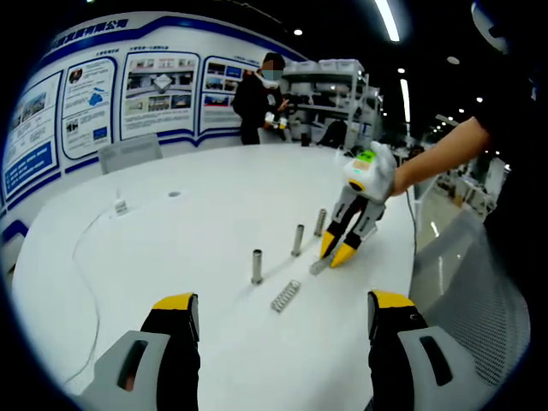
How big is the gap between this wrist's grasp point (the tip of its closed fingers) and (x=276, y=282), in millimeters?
144

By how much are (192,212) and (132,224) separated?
0.16 m

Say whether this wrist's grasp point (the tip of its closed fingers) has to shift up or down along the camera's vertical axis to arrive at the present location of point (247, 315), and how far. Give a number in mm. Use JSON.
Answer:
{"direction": "down", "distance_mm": 74}

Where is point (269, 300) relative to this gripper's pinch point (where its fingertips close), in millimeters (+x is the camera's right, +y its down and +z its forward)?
(-17, 63, 108)

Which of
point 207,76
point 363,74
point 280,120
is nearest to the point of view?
point 280,120

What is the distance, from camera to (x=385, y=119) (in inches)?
154.31

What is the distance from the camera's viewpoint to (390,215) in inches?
19.13

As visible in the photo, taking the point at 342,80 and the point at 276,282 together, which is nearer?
the point at 276,282

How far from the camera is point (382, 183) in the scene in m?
0.22

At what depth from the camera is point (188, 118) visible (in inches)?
72.27

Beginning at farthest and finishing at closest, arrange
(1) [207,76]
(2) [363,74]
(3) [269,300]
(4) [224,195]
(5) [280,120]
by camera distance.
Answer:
(2) [363,74] > (1) [207,76] > (5) [280,120] > (4) [224,195] > (3) [269,300]

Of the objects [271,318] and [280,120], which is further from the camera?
[280,120]

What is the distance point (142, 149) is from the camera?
81.8 centimetres

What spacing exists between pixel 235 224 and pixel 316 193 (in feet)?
1.00

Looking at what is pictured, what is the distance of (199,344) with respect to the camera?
0.490 feet

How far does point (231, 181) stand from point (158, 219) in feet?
0.97

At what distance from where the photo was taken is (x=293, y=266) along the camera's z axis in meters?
0.28

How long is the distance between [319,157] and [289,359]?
116.8 cm

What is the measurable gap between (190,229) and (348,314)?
32.3 cm

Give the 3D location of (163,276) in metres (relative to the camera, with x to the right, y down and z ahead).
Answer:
(-0.177, 0.103, 0.223)

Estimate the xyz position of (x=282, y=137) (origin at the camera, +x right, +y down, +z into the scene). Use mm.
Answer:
(33, -697, 1646)

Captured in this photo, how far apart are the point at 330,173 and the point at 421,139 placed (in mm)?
4915

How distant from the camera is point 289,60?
2487 mm

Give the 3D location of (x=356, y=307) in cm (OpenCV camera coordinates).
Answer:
(11.0, 14.0, 21.5)

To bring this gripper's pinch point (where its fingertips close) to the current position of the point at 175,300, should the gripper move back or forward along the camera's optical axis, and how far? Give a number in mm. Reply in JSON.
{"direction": "back", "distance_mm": 32}

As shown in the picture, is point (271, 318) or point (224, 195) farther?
point (224, 195)

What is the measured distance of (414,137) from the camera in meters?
3.67
